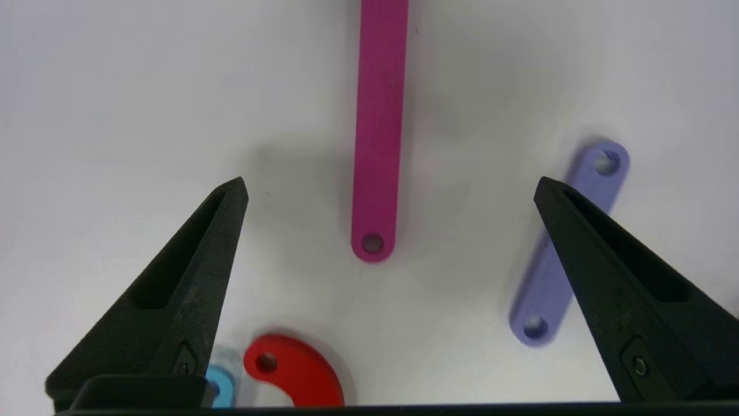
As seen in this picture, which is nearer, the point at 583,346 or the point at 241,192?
the point at 241,192

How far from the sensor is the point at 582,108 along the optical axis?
0.15 metres

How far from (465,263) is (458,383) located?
2.14 inches

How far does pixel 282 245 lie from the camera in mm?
163

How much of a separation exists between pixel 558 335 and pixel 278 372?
0.401ft

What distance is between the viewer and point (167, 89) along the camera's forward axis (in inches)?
6.34

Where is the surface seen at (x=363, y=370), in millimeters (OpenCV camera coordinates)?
(-1, 74, 166)

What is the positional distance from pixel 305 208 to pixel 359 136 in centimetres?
4.0

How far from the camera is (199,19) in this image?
6.22 inches

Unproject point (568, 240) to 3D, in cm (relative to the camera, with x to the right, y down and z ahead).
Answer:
(5.6, 1.0, 10.2)

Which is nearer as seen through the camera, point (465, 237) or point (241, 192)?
point (241, 192)

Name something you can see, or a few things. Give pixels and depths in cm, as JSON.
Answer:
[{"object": "purple strip", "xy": [548, 279], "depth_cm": 15.1}, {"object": "pink strip", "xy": [378, 133], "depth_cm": 14.7}]

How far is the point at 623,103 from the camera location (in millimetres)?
153

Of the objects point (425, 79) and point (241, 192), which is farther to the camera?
point (425, 79)

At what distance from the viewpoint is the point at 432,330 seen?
163 mm

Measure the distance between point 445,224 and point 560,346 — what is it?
0.07 m

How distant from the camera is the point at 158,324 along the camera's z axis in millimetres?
70

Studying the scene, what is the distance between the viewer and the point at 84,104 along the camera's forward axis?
16.3 centimetres
